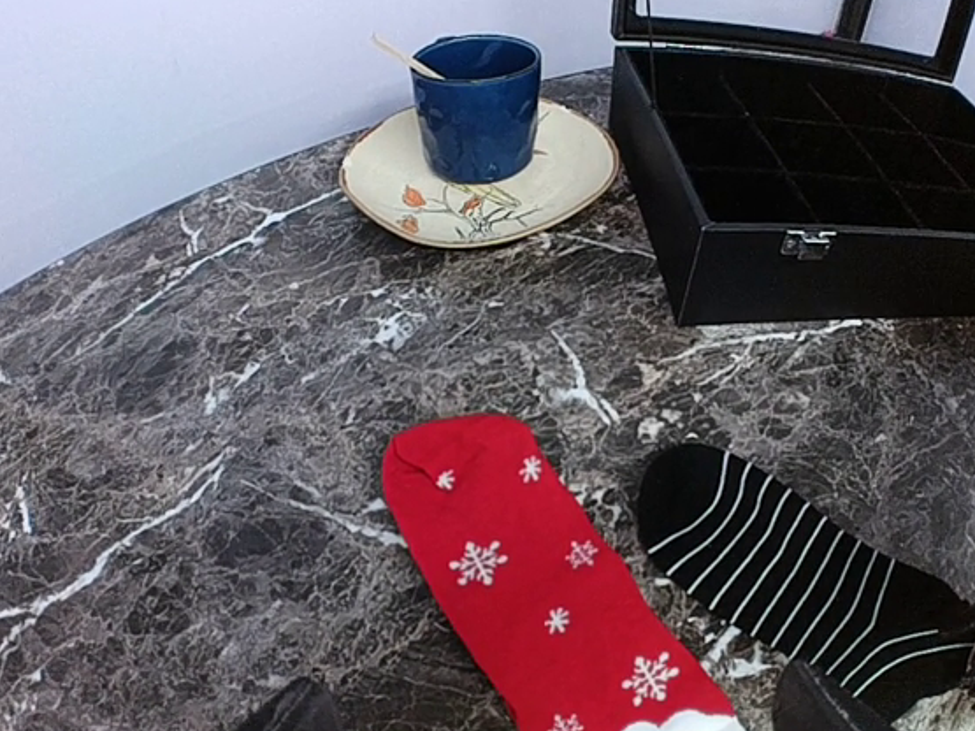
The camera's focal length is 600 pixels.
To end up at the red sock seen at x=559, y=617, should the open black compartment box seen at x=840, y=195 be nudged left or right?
Left.
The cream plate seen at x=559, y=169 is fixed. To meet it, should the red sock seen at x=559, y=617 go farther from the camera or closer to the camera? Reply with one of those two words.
Farther.
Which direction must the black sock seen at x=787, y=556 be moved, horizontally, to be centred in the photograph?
Left.
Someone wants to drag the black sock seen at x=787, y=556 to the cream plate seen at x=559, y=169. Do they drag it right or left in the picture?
Left.
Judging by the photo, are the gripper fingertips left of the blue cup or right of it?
Right.
